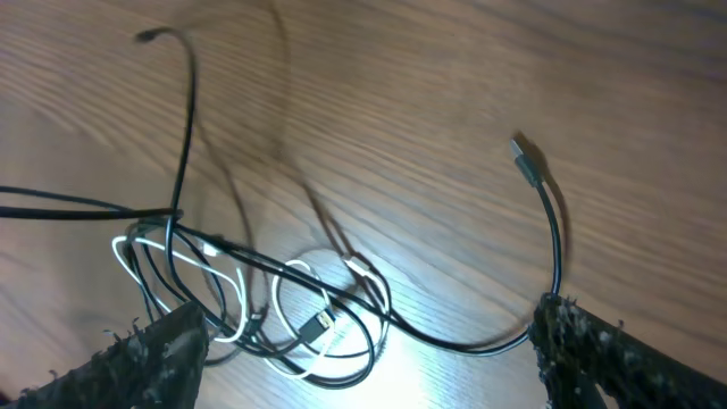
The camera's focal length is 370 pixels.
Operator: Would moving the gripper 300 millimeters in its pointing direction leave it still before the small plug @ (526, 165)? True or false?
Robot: False
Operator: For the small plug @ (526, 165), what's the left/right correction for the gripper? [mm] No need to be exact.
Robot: 113 millimeters right
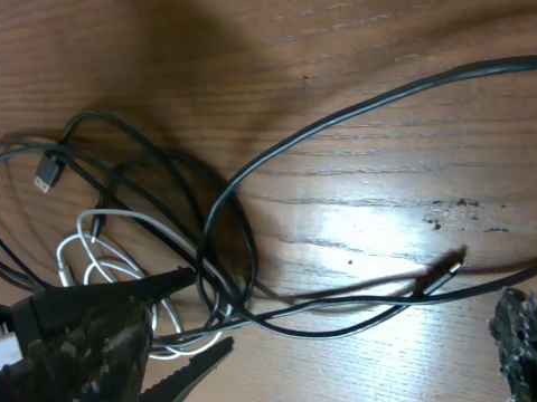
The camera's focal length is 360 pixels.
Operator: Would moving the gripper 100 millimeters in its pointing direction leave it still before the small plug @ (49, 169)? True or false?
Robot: True
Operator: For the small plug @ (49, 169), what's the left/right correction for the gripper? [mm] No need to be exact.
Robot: 196 millimeters left
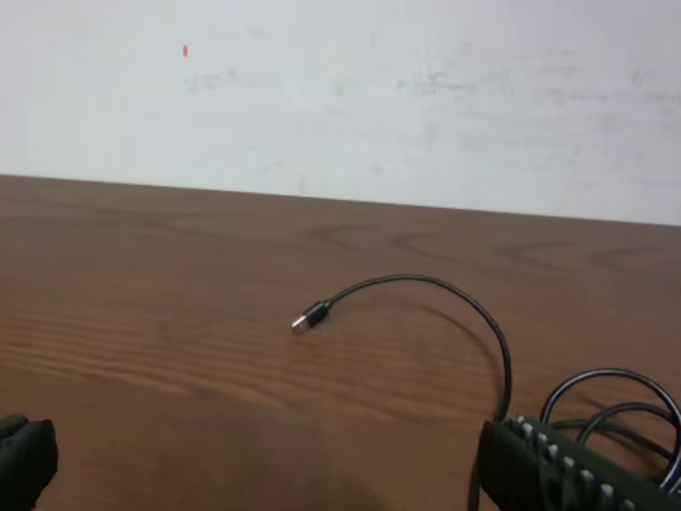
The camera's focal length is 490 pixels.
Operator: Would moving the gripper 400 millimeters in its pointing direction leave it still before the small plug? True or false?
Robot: False
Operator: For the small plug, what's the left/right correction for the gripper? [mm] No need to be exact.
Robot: 34 millimeters right
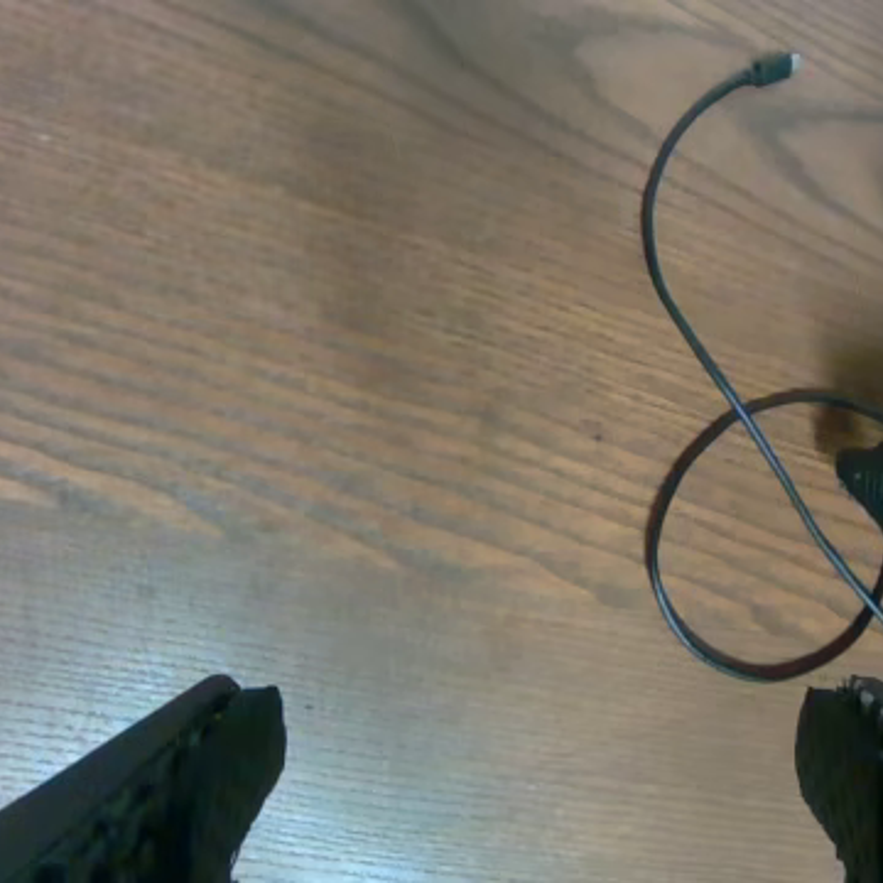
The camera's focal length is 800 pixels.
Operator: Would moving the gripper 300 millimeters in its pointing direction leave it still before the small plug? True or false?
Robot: True
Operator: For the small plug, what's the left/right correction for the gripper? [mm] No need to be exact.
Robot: 118 millimeters right
